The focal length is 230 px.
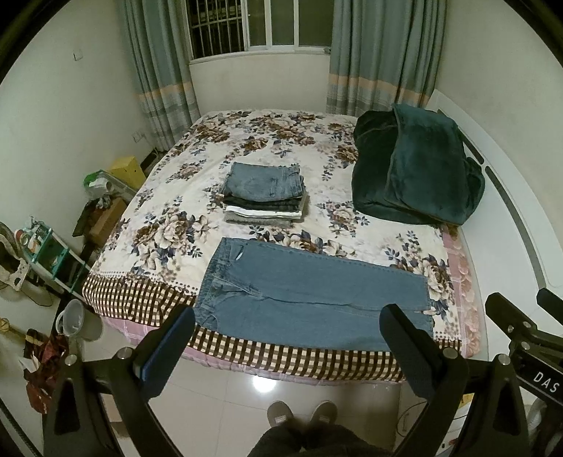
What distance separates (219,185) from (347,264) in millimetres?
673

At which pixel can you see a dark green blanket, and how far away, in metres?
(416,170), 0.752 metres

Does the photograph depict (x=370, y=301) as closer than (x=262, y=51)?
Yes

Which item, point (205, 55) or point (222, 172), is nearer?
point (222, 172)

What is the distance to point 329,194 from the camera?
96.3 centimetres

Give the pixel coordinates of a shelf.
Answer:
[46,254]

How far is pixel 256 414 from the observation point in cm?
75.6

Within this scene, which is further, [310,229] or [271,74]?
[271,74]

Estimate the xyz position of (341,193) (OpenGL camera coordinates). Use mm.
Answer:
(269, 158, -967)

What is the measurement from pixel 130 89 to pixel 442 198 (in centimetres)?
246.1

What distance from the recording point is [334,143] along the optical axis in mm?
1214

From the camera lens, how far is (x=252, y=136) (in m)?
1.288

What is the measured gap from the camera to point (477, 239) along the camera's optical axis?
0.729 meters

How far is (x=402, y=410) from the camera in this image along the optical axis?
0.689 metres

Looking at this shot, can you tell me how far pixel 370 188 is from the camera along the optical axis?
33.41 inches

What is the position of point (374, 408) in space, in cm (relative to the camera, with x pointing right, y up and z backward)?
(44.3, -85.2, -73.3)

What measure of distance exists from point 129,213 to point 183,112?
1.236 m

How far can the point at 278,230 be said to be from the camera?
85.2 cm

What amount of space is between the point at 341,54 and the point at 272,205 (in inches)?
50.39
